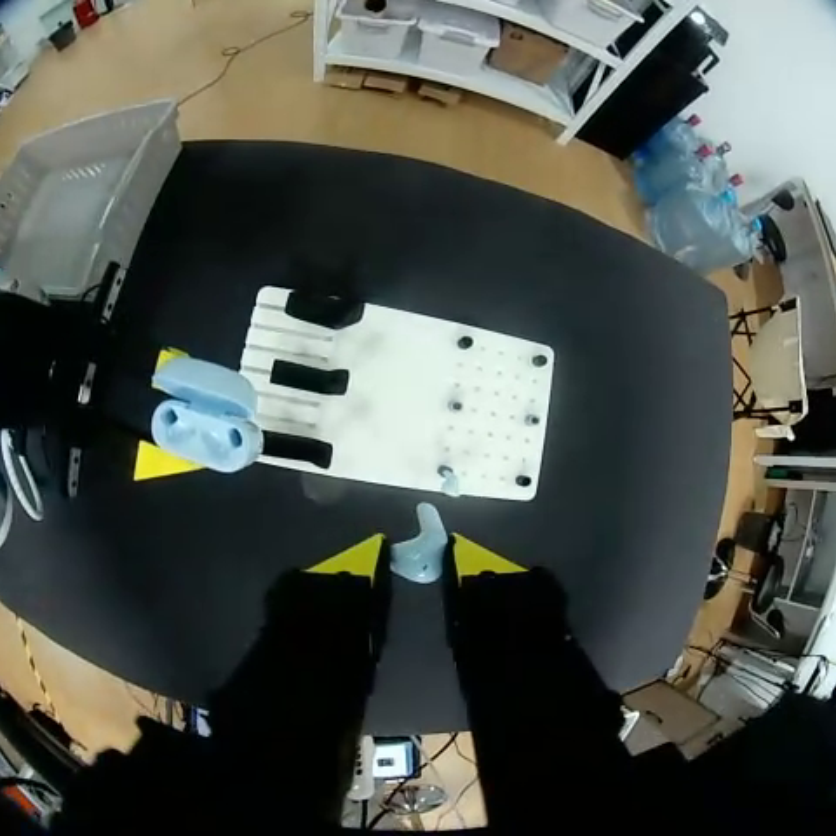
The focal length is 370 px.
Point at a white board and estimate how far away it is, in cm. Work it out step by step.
Pixel: (427, 404)
Edges: (378, 482), (409, 313)
Apparent span = sqrt((409 - 378)^2 + (482 - 313)^2) = 172 px
True span ≈ 15.6 cm
Depth = focal length * true span / apparent span = 370 * 15.6 / 172 = 33.6 cm
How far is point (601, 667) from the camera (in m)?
0.375
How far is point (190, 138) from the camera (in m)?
0.942
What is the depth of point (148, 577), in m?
0.260
